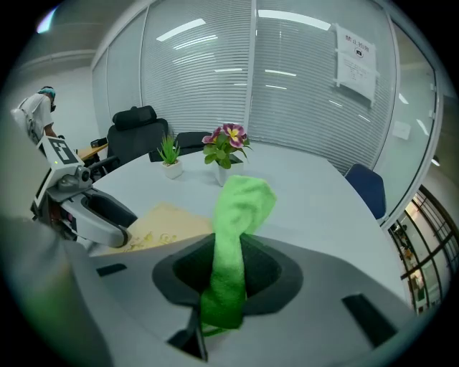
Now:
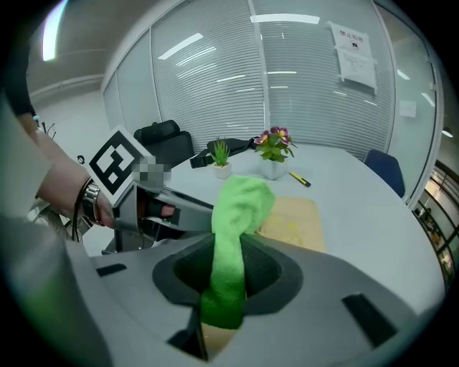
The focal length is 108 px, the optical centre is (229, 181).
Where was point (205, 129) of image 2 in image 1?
[184, 119]
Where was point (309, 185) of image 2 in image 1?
hidden
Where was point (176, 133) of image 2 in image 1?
[153, 120]
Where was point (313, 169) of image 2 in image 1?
[281, 179]
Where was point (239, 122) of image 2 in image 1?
[219, 115]
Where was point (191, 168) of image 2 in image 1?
[150, 161]
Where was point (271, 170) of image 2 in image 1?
[219, 176]
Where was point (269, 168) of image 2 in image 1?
[217, 172]
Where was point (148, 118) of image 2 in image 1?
[132, 101]
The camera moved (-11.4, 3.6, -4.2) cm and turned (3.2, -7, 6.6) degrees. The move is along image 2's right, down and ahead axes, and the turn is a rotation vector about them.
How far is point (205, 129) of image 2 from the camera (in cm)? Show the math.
Same point in image 1: (184, 119)
Lens distortion: too large to triangulate
Estimated depth ~ 89.5 cm
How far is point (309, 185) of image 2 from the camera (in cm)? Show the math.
Same point in image 1: hidden, so can't triangulate
Estimated depth ~ 26.4 cm
